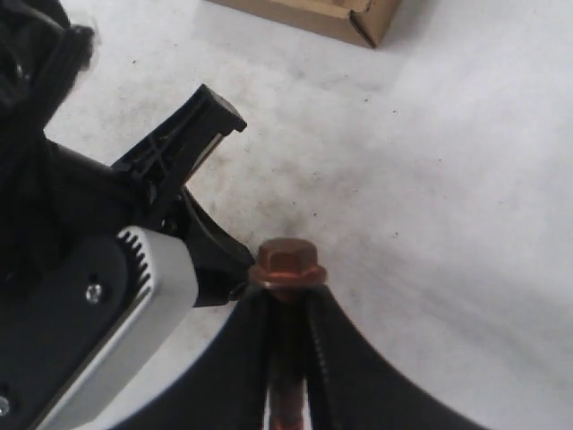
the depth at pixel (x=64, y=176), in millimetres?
About 158 millimetres.

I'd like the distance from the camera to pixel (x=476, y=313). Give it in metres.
About 0.209 metres.

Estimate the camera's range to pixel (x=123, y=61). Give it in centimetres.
Estimated at 35.4 centimetres.

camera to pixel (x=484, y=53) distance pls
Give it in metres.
It's roughly 0.227 metres from the lens.

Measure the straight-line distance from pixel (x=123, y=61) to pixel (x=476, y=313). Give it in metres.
I get 0.311 metres.

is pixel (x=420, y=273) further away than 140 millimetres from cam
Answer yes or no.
yes

